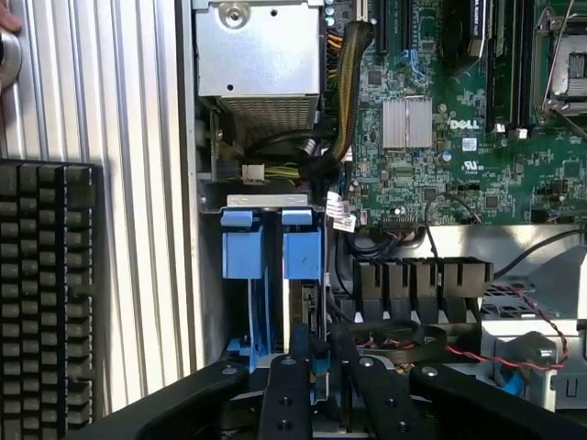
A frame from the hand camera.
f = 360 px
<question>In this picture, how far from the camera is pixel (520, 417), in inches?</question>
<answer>3.0 in</answer>
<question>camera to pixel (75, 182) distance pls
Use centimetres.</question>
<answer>32.9 cm</answer>
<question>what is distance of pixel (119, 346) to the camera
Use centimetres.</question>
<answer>37.8 cm</answer>
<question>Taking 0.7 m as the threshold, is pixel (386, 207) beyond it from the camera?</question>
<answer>no</answer>
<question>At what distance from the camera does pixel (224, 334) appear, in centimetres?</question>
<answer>26.0 cm</answer>
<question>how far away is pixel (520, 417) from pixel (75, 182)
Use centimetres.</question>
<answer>36.3 cm</answer>
